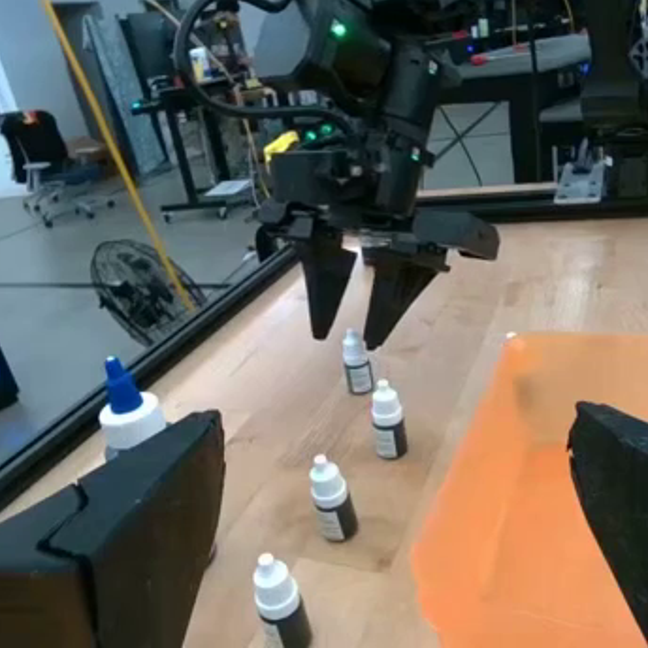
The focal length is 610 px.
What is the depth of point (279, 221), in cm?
44.4
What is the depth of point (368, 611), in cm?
27.0
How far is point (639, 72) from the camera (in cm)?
61.9
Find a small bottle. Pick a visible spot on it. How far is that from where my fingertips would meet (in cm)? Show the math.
Where the fingertips would meet: pixel (393, 422), depth ≈ 11.0 cm
Small bottle: pixel (328, 488), depth ≈ 30.0 cm
Forward = object depth - fingertip depth = 30.0 - 11.0 = 19.0 cm
Right of the fingertips ≈ -1.4 cm
Down from the fingertips ≈ 6.6 cm
Total distance = sqrt(forward^2 + right^2 + down^2) = sqrt(19.0^2 + (-1.4)^2 + 6.6^2) = 20.2 cm
